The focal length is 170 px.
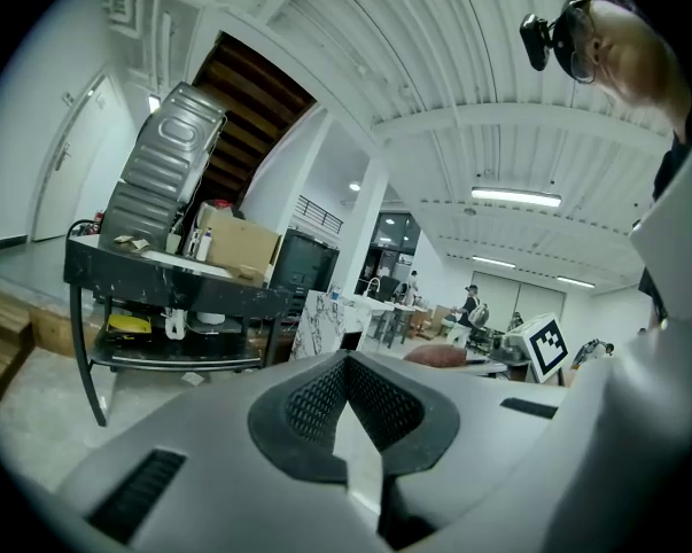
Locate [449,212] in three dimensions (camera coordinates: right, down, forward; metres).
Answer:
(2.171, -1.325, 3.208)

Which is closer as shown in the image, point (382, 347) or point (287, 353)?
point (287, 353)

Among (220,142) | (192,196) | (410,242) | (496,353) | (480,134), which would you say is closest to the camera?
(496,353)

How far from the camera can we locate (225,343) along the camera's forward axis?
0.977 meters

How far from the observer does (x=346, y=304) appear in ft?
5.871

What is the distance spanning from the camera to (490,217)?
255.9 centimetres

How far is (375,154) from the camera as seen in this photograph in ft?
6.483

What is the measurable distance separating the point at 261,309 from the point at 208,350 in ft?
1.592

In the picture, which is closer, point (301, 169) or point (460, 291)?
point (301, 169)

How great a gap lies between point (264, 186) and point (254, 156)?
553mm

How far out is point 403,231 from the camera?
16.125 ft

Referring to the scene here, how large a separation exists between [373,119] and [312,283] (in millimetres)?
2180

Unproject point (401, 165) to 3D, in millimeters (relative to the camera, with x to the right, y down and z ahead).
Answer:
(879, -1754, 2400)

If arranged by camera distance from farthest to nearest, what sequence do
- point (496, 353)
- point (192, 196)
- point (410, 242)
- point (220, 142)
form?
point (410, 242) > point (220, 142) > point (192, 196) > point (496, 353)

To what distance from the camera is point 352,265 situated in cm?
199.5

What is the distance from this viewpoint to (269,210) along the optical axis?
1.688 m

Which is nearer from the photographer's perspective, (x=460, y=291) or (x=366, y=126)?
(x=366, y=126)

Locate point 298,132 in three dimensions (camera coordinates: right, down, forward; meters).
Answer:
(-0.614, -1.883, 1.824)

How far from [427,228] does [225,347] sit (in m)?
4.515

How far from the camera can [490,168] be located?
5.453ft

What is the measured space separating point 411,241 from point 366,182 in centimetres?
315.5

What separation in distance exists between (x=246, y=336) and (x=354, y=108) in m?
2.453

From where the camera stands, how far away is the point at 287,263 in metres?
1.739
